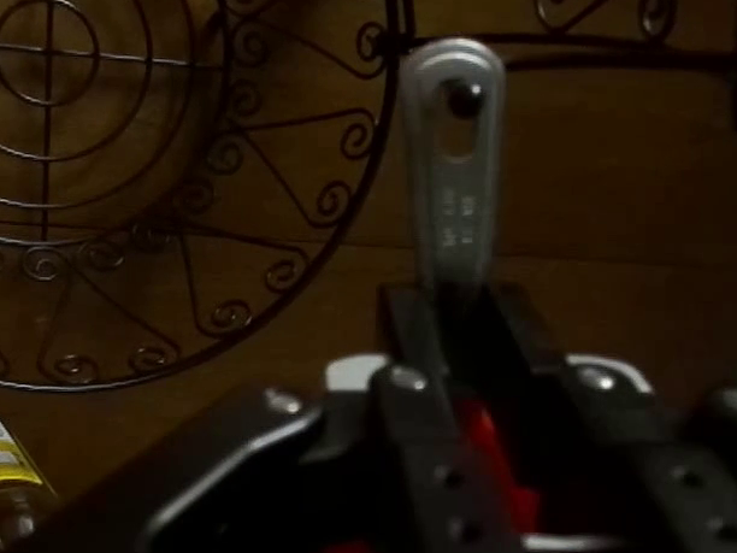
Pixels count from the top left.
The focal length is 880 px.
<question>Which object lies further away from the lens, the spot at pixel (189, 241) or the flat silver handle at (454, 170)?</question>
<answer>The spot at pixel (189, 241).</answer>
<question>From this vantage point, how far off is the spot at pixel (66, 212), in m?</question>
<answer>0.474 m.</answer>
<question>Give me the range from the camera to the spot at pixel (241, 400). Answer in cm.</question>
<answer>12.1 cm.</answer>
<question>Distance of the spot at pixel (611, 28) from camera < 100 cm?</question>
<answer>Yes.</answer>
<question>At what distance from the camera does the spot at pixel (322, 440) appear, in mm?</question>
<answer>120 mm.</answer>
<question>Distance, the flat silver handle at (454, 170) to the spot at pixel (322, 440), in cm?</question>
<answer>5.8 cm.</answer>
